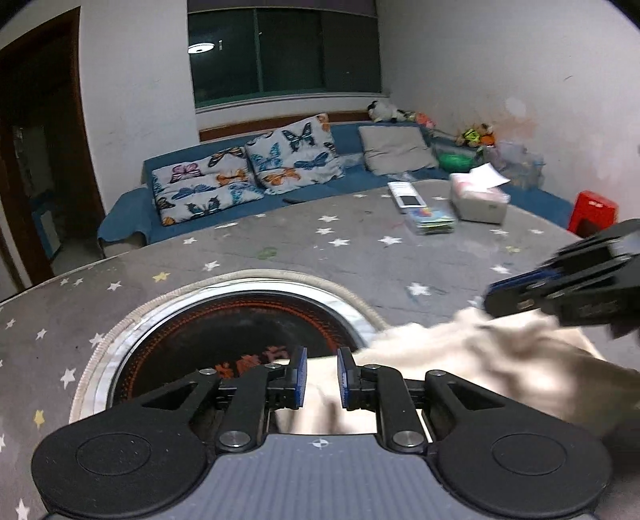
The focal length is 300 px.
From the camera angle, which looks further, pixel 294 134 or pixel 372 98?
pixel 372 98

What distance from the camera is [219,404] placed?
8.2cm

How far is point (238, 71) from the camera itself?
2.140 meters

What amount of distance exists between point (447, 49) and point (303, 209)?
8.472ft

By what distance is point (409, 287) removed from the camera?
30.9cm

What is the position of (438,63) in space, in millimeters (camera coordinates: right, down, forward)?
(1058, -1985, 2013)

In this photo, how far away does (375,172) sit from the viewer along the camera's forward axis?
205.6 centimetres

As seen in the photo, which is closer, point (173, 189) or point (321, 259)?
point (321, 259)

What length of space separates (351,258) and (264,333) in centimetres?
15.4

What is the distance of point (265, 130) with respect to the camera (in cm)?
202.8

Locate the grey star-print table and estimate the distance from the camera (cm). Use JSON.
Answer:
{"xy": [360, 256], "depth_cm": 37.2}

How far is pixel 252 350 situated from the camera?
254mm

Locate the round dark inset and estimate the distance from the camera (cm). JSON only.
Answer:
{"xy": [224, 332], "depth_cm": 27.4}

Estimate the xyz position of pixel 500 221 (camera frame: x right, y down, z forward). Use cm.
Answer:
(30.5, -10.1, 43.7)

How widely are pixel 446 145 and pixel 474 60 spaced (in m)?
0.845

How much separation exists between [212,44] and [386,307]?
2863 mm

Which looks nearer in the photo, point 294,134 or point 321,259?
point 321,259

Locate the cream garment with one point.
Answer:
[460,352]

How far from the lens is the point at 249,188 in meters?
1.665

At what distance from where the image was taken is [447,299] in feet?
0.935
